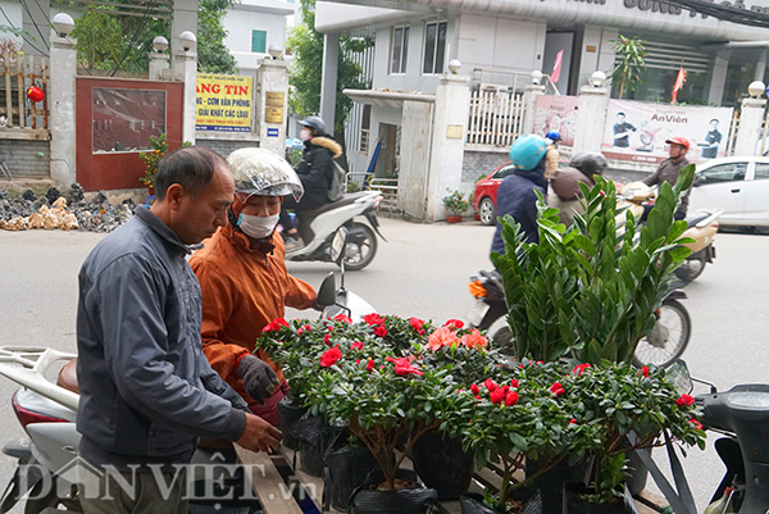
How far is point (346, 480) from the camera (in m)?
2.197
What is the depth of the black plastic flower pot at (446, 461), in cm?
225.8
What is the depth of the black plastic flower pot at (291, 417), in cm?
251.4
